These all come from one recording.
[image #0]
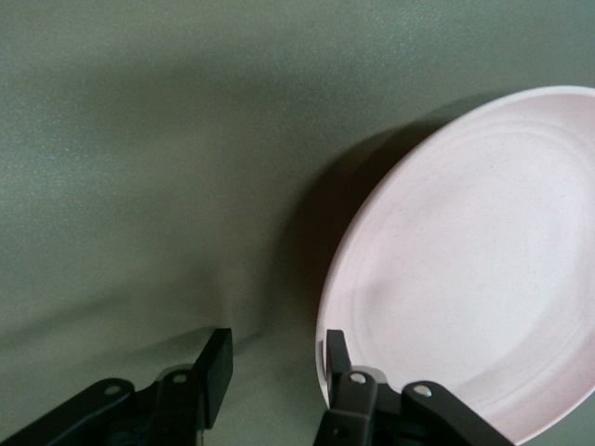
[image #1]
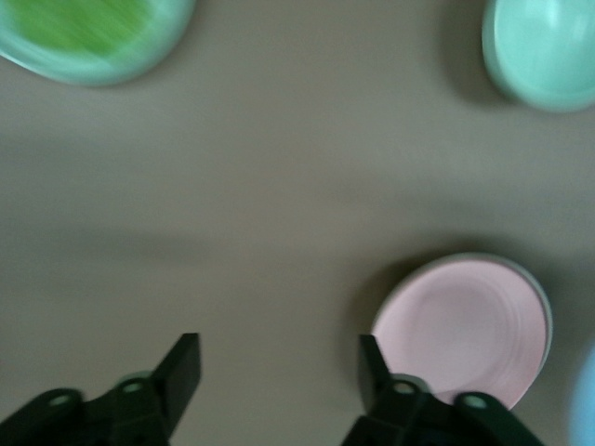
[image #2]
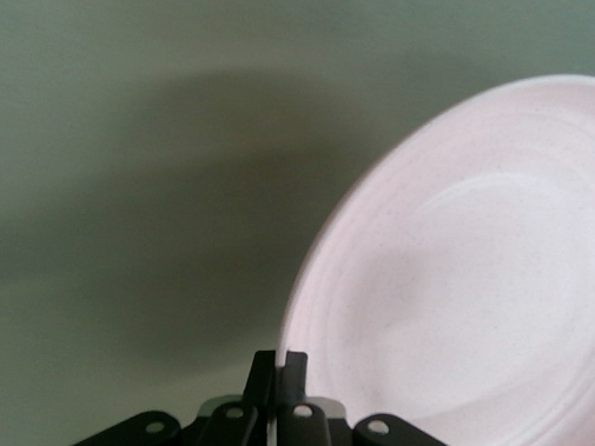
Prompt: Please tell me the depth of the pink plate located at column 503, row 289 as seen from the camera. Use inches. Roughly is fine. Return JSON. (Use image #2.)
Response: {"estimate_in": 8}

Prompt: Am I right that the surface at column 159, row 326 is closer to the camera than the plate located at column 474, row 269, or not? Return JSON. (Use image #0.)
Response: {"estimate": true}

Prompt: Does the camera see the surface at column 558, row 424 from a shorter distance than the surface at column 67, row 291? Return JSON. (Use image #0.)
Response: {"estimate": false}

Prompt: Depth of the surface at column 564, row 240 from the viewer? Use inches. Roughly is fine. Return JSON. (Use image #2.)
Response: {"estimate_in": 8}

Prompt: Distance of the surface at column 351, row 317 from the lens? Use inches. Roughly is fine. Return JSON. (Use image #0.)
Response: {"estimate_in": 7}

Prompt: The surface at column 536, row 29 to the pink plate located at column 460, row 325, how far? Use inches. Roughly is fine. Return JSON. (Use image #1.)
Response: {"estimate_in": 11}

